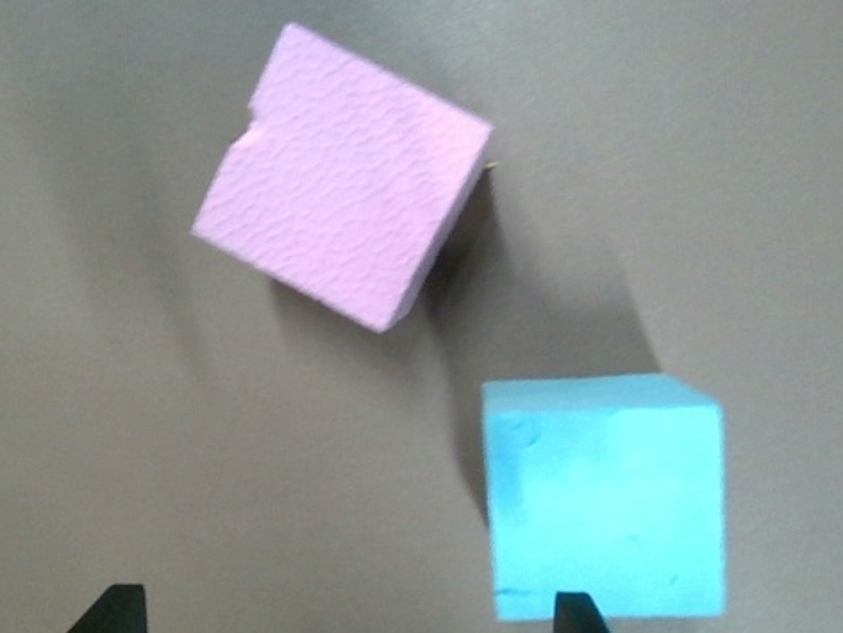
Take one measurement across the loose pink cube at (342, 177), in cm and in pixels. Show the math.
True span ≈ 6.0 cm
Opposite edges: (287, 285), (395, 75)
Span in the image = √((395 − 287)² + (285 − 75)²) = 236 px
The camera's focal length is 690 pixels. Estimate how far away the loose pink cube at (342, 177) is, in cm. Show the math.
Distance from the camera = focal length × true span ÷ span in the image = 690 × 6.0 ÷ 236 = 17.5 cm
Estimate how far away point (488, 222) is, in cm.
23.6
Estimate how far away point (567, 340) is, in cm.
23.8
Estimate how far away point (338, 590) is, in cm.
26.0
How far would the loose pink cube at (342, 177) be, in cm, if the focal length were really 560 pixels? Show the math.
Distance from the camera = focal length × true span ÷ span in the image = 560 × 6.0 ÷ 236 = 14.2 cm
